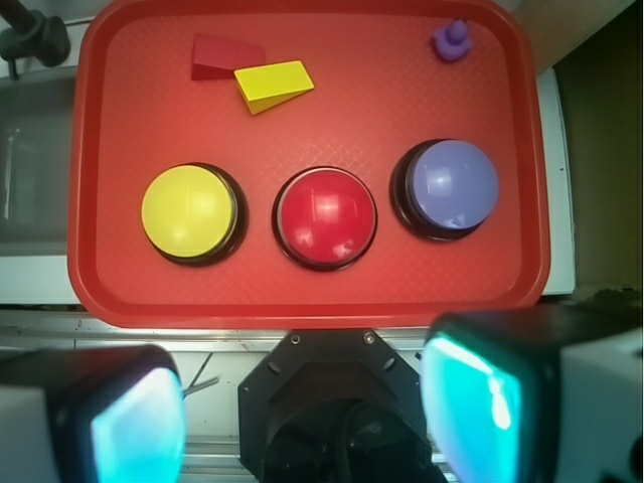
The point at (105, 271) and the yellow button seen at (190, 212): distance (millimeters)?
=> 104 mm
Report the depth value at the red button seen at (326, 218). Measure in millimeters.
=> 257 mm
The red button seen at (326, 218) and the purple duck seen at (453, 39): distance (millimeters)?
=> 201 mm
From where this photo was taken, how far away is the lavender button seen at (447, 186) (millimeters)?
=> 259 mm
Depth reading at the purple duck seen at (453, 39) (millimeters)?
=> 282 mm
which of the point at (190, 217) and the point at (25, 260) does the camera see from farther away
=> the point at (25, 260)
